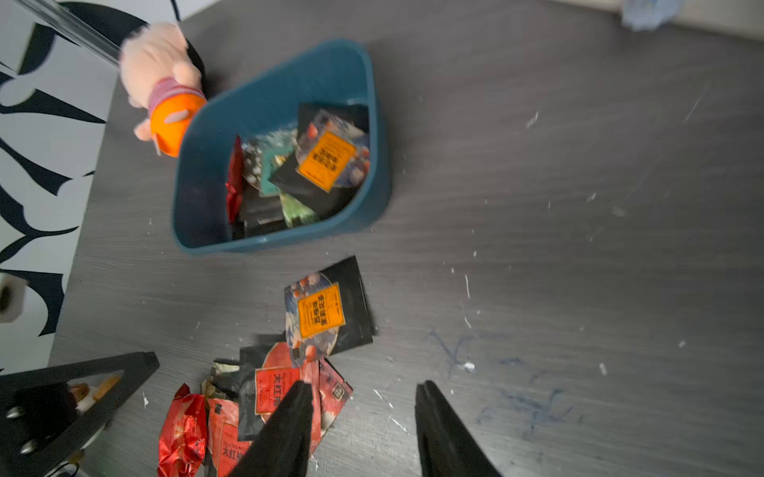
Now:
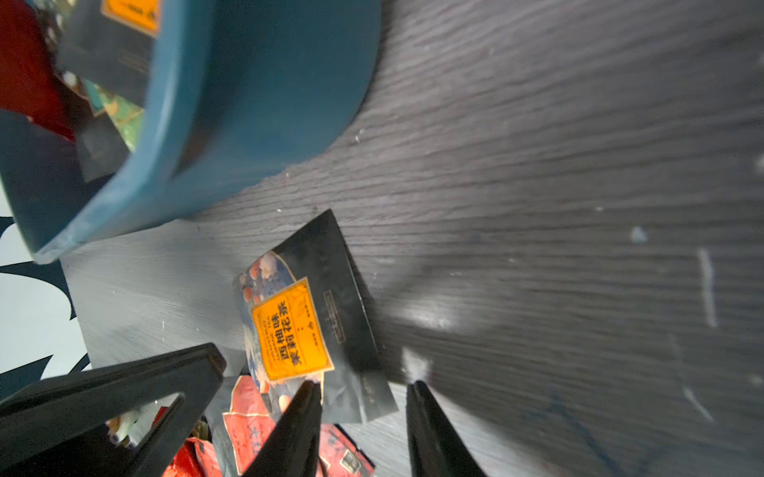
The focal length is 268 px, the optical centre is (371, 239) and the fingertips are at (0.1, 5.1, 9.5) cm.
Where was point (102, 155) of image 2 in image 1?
[256, 212]
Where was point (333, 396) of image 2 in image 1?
[342, 337]
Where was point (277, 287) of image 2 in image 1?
[319, 288]
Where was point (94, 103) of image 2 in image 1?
[263, 191]
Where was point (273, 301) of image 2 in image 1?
[315, 295]
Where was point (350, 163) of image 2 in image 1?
[367, 238]
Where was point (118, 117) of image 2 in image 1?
[284, 202]
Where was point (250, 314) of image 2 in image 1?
[296, 303]
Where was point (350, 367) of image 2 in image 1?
[356, 321]
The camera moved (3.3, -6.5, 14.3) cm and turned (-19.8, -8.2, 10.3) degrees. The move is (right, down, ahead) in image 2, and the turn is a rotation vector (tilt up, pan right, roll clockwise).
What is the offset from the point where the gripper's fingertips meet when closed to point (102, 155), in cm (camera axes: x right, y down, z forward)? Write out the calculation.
In image 1: (256, 212)
Lens distortion: small
With the camera's turn undone = (256, 212) rotated by (19.8, 8.2, -10.3) degrees = (280, 135)
Disparity in x = 280 − 102 = 178 px
Pixels from centre = 280 − 371 = -91 px
Depth = (focal length × move right − pixels from centre × move ahead) ÷ disparity = (268 × 3.3 − (-91) × 14.3) ÷ 178 = (884.4 − (-1301.3)) ÷ 178 = 2185.7 ÷ 178 = 12.3 cm
Right of the camera ≈ -12.4 cm
Down from the camera ≈ -3.6 cm
Offset = (right, down, depth) − fingertips = (-12.4, -3.6, 12.3) − (0.1, 5.1, 9.5) = (-12.5, -8.7, 2.8) cm
If I closed now, would that point be between the fingertips? no
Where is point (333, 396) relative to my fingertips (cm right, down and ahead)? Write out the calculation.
In image 1: (342, 337)
Lens distortion: small
With the camera's turn undone = (342, 337) rotated by (19.8, 8.2, -10.3) degrees = (390, 241)
Disparity in y = 241 − 396 = -155 px
Pixels from centre = 241 − 239 = 2 px
Depth = (focal length × move down − pixels from centre × move ahead) ÷ disparity = (268 × (-6.5) − 2 × 14.3) ÷ (-155) = (-1742 − 28.6) ÷ (-155) = -1770.6 ÷ (-155) = 11.4 cm
Right of the camera ≈ -1.6 cm
Down from the camera ≈ 6.2 cm
Offset = (right, down, depth) − fingertips = (-1.6, 6.2, 11.4) − (0.1, 5.1, 9.5) = (-1.7, 1.1, 1.9) cm
If I closed now, would that point be between the fingertips? no
